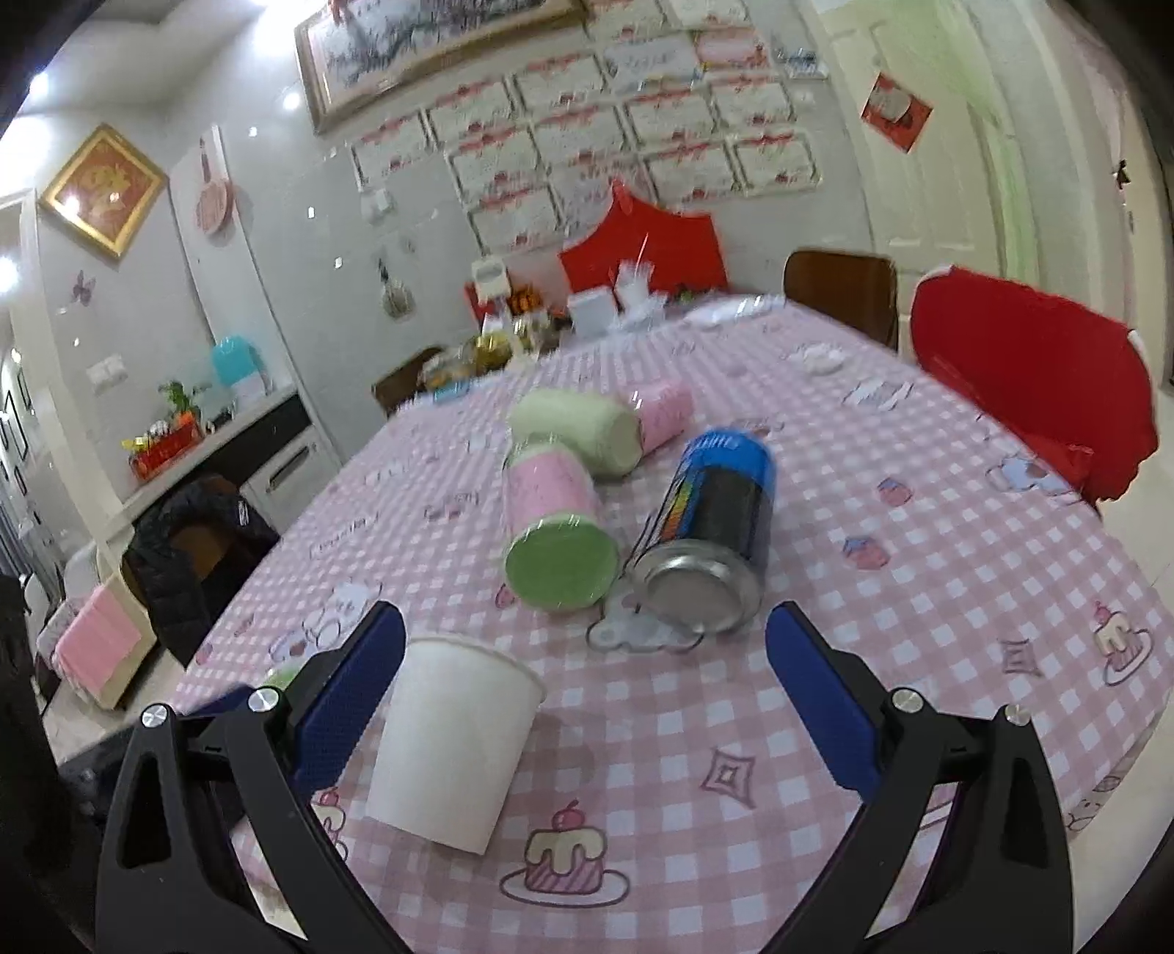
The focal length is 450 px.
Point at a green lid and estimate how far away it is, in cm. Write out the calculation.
Position in the image: (564, 564)
Endpoints: (505, 562), (618, 562)
Span in pixels = 618 - 505 = 113 px
Real span ~ 6.4 cm
Depth = focal length * real span / span in pixels = 450 * 6.4 / 113 = 25.5 cm
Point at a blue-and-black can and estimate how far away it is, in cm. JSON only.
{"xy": [698, 558], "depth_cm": 19.2}
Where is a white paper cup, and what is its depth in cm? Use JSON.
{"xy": [462, 707], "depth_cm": 16.0}
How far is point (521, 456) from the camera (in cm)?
32.5
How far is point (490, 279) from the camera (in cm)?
79.4
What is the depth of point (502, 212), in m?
1.149
